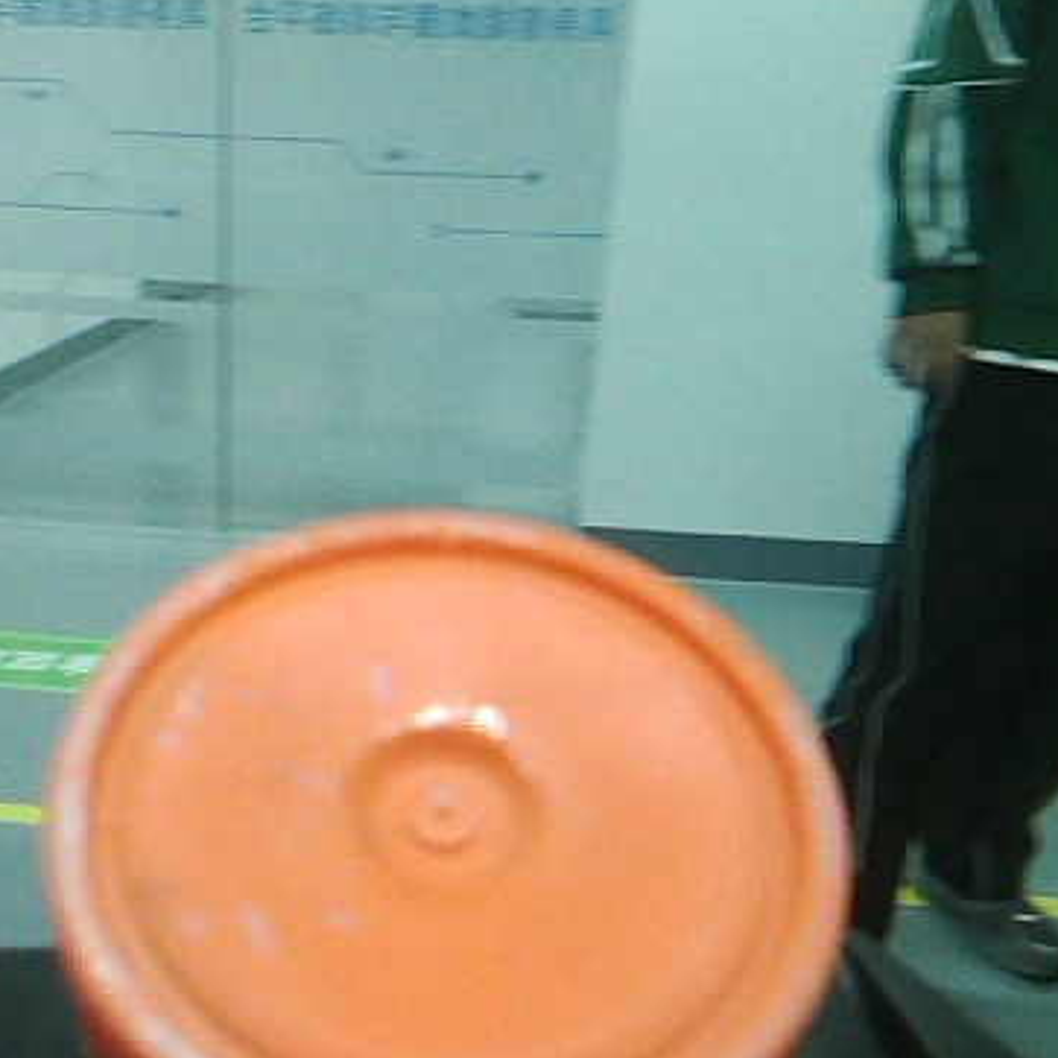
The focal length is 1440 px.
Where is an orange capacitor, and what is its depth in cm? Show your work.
Pixel: (445, 837)
Endpoints: (62, 951), (837, 951)
Apparent size = 837 - 62 = 775 px
True size: about 4.4 cm
Distance from the camera = focal length * true size / apparent size = 1440 * 4.4 / 775 = 8.2 cm
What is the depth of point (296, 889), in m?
0.084
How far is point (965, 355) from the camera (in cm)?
147.3
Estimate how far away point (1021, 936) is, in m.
1.949
